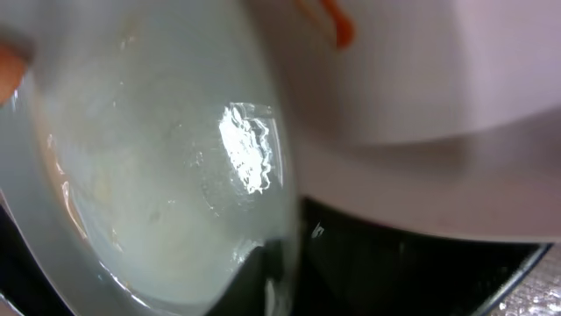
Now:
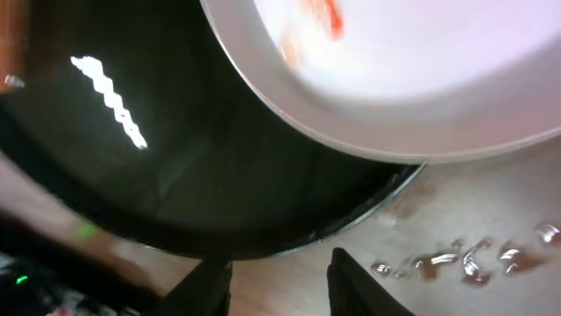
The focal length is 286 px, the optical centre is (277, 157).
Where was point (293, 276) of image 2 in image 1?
out of view
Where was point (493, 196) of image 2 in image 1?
out of view
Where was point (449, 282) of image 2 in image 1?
out of view
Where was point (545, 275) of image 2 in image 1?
out of view
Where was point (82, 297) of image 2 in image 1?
out of view
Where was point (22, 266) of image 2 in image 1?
out of view
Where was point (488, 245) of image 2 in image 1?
out of view
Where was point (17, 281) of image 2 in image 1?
out of view
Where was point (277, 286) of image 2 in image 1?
out of view
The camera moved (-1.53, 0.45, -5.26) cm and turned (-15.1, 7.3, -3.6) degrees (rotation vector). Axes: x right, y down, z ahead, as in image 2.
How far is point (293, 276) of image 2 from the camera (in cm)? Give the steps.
In image 1: out of view, so can't triangulate
Estimated depth ≈ 23.5 cm
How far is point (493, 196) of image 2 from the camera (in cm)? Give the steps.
In image 1: out of view, so can't triangulate
Estimated depth ≈ 16.4 cm
